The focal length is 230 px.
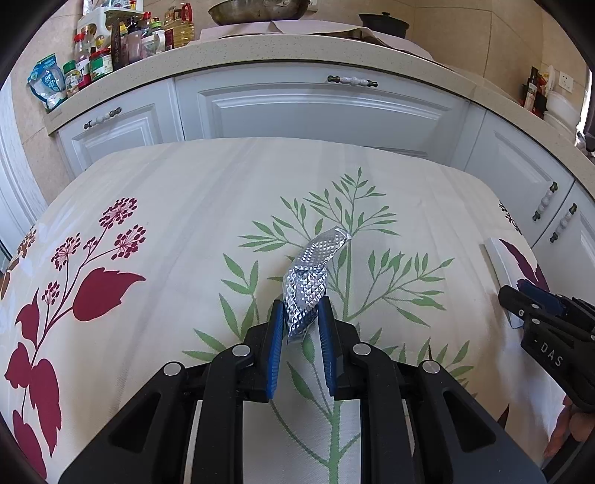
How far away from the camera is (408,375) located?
2.62 inches

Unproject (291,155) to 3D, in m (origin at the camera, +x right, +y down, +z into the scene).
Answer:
(-0.011, -0.118, 0.269)

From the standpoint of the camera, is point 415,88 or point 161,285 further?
point 415,88

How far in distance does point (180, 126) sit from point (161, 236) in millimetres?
398

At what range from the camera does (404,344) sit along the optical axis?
0.393 ft

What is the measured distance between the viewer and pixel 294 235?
176mm

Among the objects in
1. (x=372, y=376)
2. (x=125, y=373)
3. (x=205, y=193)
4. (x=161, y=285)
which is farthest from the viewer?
(x=205, y=193)

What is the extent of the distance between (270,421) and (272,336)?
0.052 meters

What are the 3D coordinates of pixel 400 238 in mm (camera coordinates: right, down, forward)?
(84, -10, 179)

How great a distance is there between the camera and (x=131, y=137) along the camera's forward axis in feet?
1.248

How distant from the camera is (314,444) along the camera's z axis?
0.083 m

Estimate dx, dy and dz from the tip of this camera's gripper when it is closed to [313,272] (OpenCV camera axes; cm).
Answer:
(0.8, -2.1, 0.4)

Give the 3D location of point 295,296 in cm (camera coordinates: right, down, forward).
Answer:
(-0.3, 2.5, 12.2)

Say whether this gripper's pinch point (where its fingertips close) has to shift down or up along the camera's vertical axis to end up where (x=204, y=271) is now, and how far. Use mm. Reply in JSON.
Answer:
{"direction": "up", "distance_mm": 20}

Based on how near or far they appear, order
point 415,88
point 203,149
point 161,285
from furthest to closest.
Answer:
point 415,88 → point 203,149 → point 161,285

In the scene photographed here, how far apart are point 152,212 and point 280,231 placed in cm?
13.6

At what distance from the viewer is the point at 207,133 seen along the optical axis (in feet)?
1.482

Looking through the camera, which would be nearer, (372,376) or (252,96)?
(372,376)

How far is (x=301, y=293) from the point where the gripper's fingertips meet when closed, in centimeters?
1.3

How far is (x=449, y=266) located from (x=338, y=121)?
0.458 meters

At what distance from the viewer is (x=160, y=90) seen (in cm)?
32.7

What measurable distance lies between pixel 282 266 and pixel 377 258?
2.76 inches

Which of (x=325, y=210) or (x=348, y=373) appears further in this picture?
(x=325, y=210)

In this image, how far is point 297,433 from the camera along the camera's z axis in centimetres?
8.7

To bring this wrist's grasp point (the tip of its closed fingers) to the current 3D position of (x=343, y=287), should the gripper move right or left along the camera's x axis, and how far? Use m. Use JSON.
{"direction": "right", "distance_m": 0.028}

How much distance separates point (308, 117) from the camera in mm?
466

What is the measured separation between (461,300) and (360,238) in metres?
0.097
